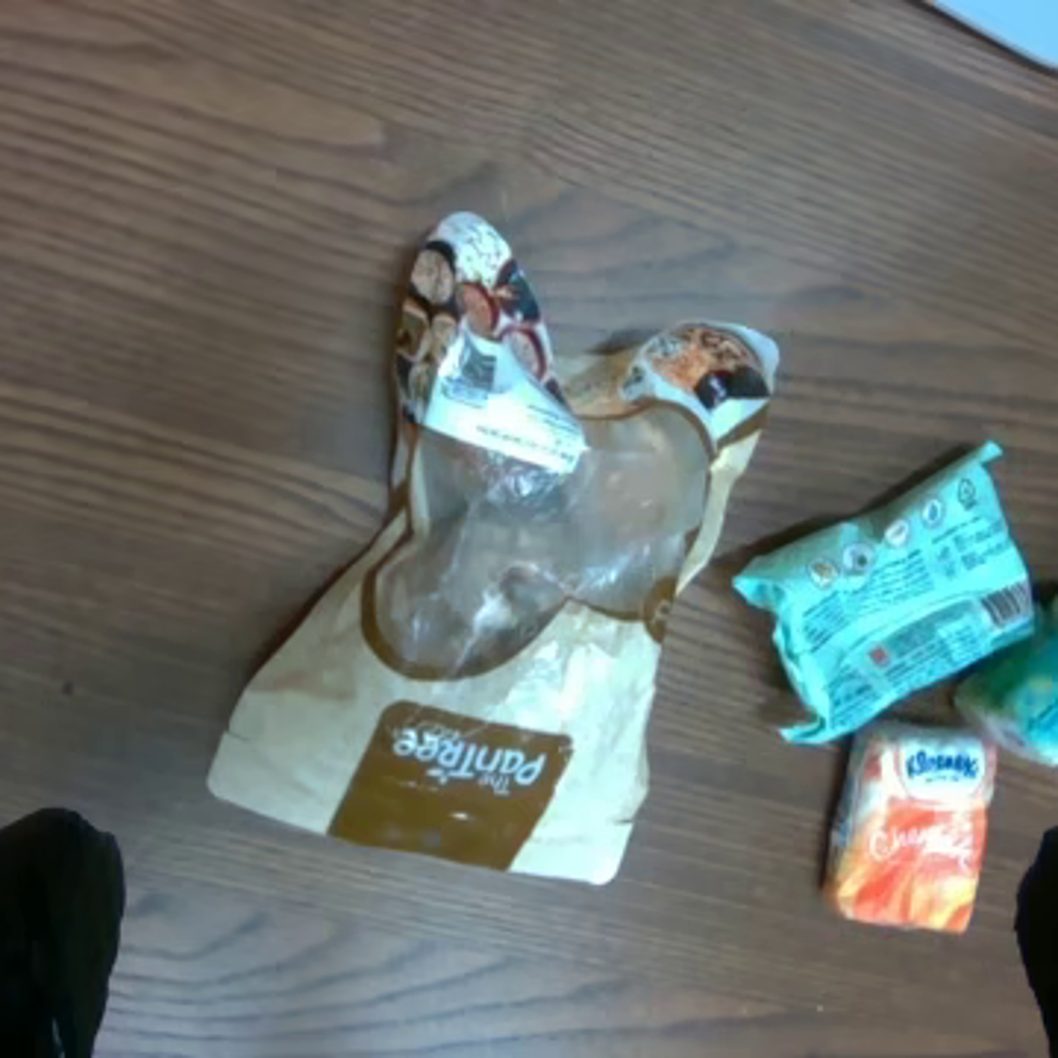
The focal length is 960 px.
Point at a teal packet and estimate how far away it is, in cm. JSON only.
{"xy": [894, 592], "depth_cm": 35.2}
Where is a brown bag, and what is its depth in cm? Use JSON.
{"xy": [445, 709], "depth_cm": 31.3}
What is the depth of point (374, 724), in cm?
30.9
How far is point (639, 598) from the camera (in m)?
0.334
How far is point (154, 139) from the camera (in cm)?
32.1
